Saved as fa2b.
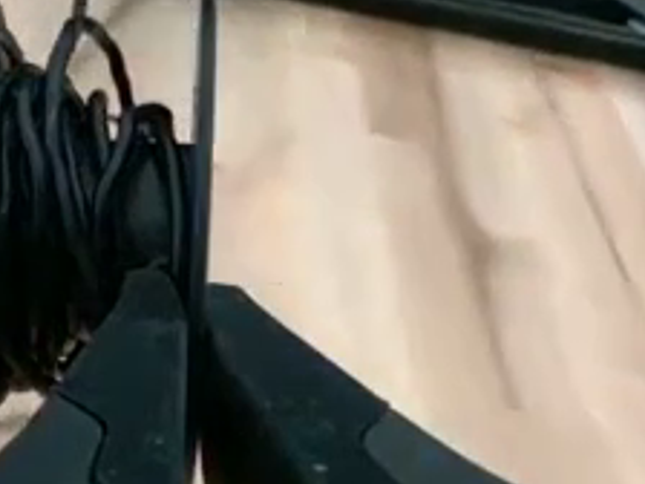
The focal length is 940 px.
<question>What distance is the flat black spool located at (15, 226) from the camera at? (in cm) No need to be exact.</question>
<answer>around 11 cm</answer>
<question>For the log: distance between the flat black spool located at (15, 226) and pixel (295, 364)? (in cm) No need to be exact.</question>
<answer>around 5 cm</answer>
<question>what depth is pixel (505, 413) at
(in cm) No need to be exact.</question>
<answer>around 44 cm</answer>
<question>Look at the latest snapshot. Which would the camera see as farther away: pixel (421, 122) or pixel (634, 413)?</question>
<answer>pixel (421, 122)</answer>
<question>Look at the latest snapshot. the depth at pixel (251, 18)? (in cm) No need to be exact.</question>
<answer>around 59 cm</answer>
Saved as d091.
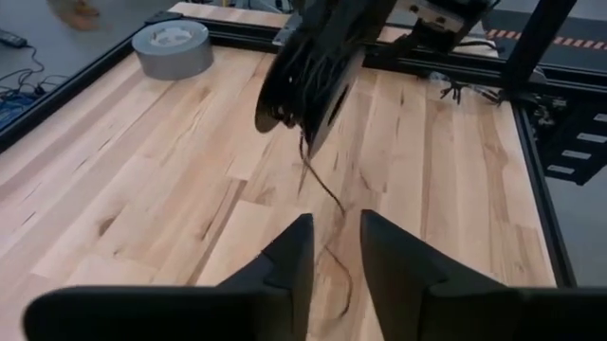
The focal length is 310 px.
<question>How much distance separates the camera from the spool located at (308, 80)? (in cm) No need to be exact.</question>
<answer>around 16 cm</answer>
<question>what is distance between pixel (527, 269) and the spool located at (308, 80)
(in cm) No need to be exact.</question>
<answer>around 33 cm</answer>
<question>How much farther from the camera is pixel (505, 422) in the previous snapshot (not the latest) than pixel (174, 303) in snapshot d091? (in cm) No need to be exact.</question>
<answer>41 cm</answer>
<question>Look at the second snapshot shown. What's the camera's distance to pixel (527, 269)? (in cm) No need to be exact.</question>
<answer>around 33 cm</answer>
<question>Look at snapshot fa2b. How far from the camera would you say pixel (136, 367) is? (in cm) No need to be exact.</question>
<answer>around 8 cm</answer>
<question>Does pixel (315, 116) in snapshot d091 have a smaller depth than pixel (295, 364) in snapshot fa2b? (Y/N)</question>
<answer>N</answer>
